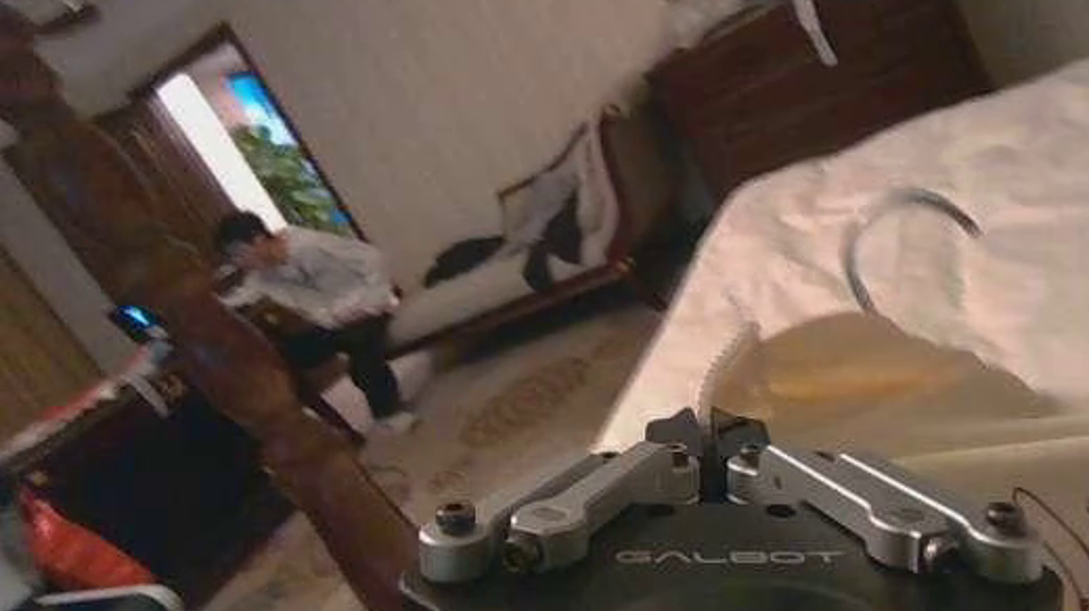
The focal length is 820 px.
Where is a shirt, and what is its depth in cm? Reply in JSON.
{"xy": [331, 281], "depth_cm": 377.9}
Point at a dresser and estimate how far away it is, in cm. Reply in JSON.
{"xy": [750, 97], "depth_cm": 323.2}
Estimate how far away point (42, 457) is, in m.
2.71
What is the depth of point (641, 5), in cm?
372.4
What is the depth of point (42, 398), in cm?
421.2
